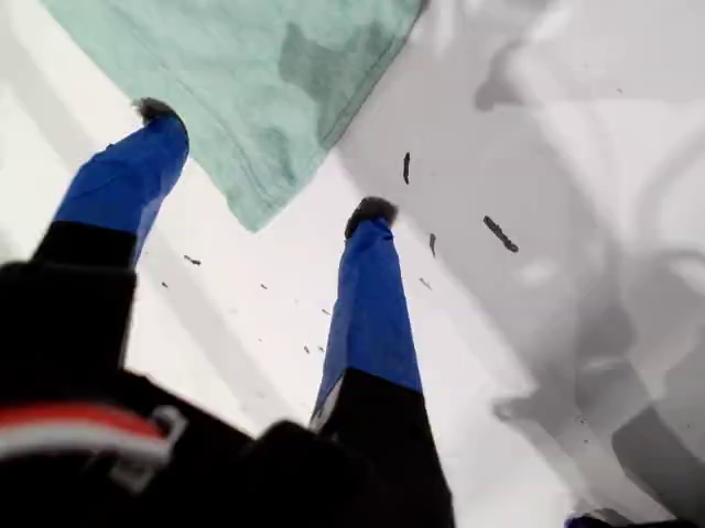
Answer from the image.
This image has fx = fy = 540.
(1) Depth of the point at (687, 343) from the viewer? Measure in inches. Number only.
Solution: 7.5
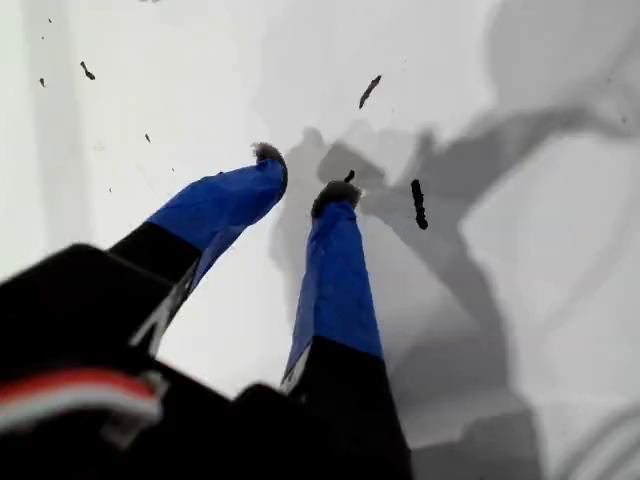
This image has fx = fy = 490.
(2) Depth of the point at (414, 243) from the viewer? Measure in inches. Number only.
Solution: 6.8
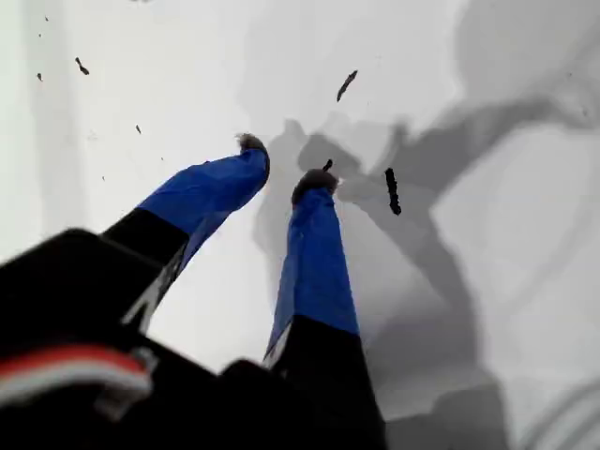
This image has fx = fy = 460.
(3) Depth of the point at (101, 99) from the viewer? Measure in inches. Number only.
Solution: 8.7
